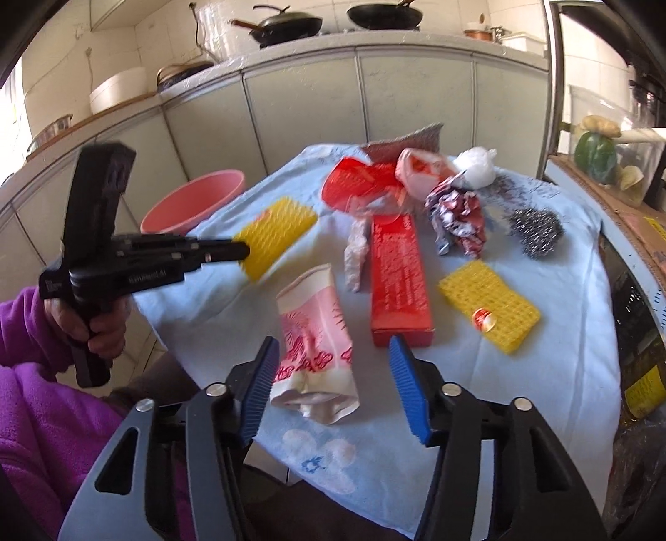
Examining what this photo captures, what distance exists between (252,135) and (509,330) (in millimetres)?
972

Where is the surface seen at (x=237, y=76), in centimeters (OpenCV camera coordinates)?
(-33.7, -69.1, 64.6)

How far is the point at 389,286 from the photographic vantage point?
0.180 metres

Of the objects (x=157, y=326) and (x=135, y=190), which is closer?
(x=157, y=326)

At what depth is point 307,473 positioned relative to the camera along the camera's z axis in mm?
106

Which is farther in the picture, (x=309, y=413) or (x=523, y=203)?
(x=523, y=203)

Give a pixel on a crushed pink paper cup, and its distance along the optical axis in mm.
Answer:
(316, 333), 143 mm

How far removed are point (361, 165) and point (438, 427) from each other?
9.22 inches

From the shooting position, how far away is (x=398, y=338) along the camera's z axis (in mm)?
115

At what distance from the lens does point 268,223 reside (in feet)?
0.697

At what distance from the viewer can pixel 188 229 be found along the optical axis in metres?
0.336

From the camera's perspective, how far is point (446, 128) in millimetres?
729

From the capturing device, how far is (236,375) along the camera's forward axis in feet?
0.277

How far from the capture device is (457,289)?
181mm

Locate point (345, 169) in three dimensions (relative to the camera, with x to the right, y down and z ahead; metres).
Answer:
(0.011, -0.100, 0.229)

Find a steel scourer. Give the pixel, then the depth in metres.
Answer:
[537, 237], 0.191 metres

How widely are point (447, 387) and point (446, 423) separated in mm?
16

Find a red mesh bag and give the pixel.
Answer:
(358, 183)

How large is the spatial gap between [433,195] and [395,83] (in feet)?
2.324

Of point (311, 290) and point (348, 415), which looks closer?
point (348, 415)

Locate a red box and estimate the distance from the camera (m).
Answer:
[400,283], 0.180 m
